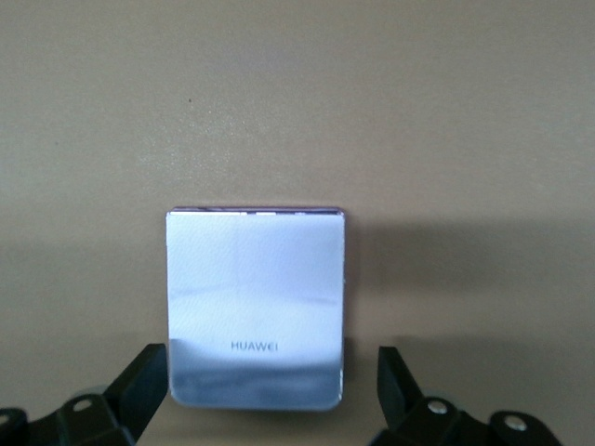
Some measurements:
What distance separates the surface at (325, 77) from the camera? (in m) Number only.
0.158
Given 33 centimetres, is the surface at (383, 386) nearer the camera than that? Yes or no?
Yes
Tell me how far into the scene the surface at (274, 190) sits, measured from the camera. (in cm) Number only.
16.3
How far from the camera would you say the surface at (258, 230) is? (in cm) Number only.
15.3
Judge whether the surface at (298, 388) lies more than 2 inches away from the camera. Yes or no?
Yes
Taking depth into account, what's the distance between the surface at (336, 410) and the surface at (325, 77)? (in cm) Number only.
15.2
